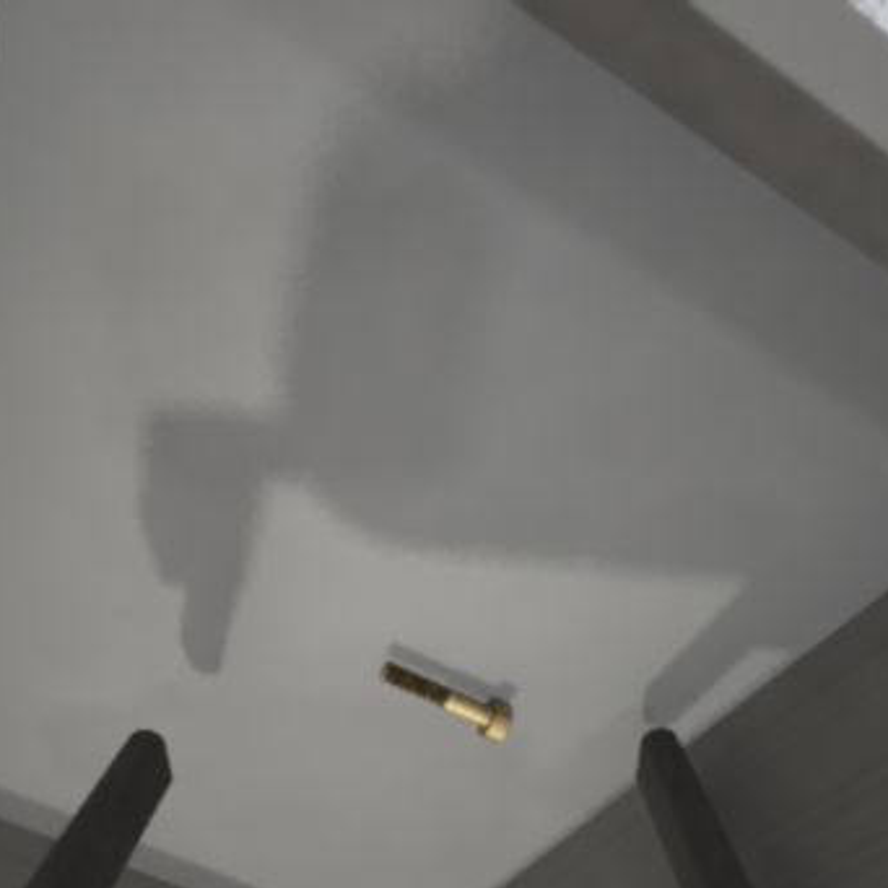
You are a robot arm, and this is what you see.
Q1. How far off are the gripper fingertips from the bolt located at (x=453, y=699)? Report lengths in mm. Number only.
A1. 17

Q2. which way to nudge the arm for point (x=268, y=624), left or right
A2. left

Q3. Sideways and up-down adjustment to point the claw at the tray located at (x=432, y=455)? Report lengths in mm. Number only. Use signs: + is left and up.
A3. -7, 69

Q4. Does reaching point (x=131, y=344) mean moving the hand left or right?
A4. left

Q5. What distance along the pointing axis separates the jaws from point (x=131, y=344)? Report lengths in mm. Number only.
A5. 5

